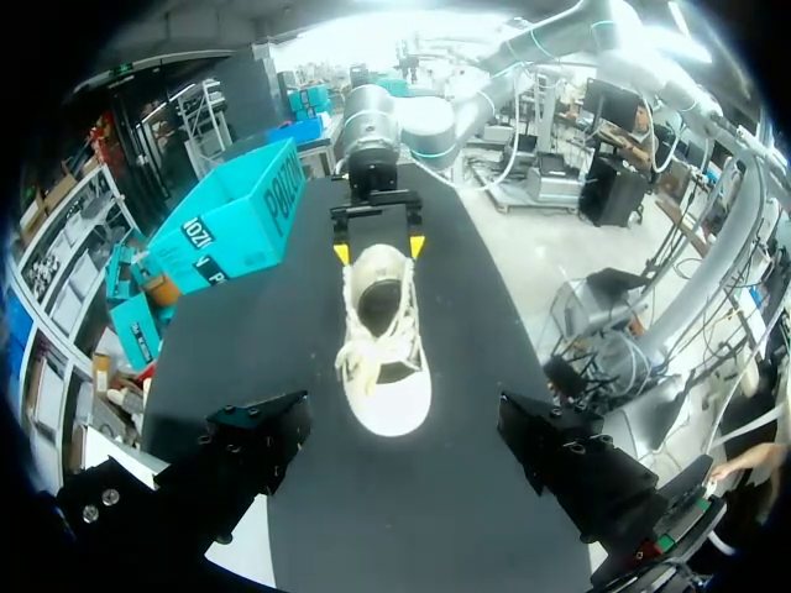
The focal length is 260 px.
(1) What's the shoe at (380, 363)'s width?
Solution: 7.9 centimetres.
